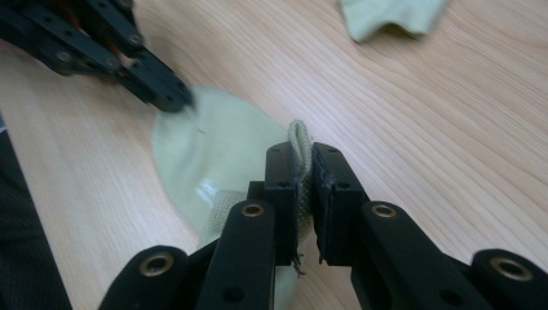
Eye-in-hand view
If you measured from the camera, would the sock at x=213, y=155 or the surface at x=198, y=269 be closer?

the surface at x=198, y=269

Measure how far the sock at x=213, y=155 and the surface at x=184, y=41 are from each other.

11 centimeters

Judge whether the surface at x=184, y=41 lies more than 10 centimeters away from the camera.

yes

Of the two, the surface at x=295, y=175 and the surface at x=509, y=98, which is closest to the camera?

the surface at x=295, y=175

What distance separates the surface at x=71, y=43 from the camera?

15 centimeters

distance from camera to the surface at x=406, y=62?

21 centimeters

